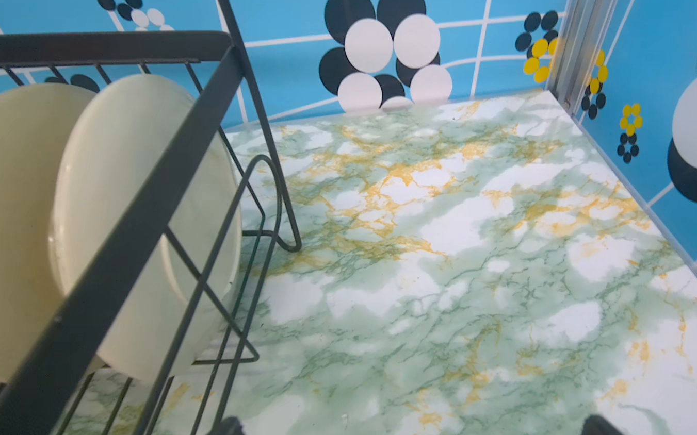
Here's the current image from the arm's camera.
What's the difference between how far the surface at column 390, row 169 is and how far the dish rack at column 49, row 50 is from the camera?
=> 0.126 m
What's the difference between how far the surface at column 636, row 80 is and how far the surface at column 690, row 283 is from the camera?
=> 0.110 m
What's the difference between how far the surface at column 693, row 68 is and how far the surface at column 127, row 290 is from the camera?
=> 0.148 m
What's the difference between how far the surface at column 394, row 212 is and how far the surface at column 13, row 339 is from the camera?
=> 0.147 m
how far between the surface at column 690, row 283 and the dish rack at column 49, row 50
=> 0.430 m
